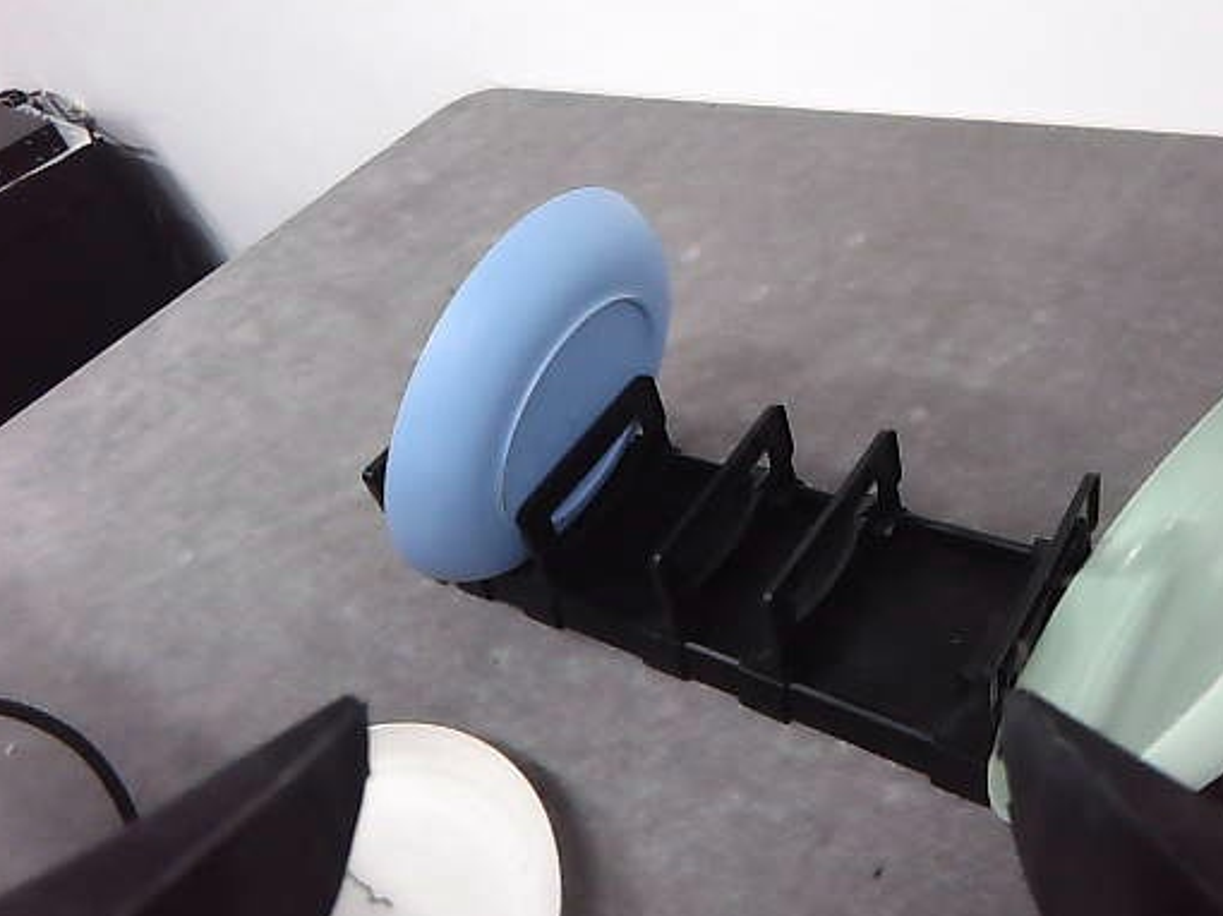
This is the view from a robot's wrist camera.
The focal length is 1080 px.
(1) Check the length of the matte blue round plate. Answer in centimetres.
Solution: Approx. 18.2 cm
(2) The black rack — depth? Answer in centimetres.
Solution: Approx. 48.2 cm
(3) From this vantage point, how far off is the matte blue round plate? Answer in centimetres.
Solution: Approx. 44.4 cm
